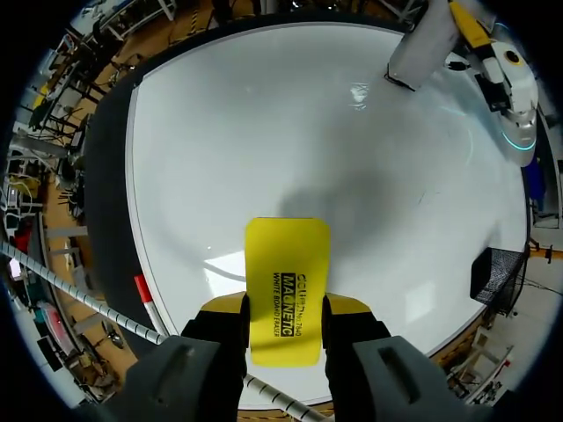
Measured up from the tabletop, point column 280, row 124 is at 0.0 cm.
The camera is 17.4 cm above the tabletop.
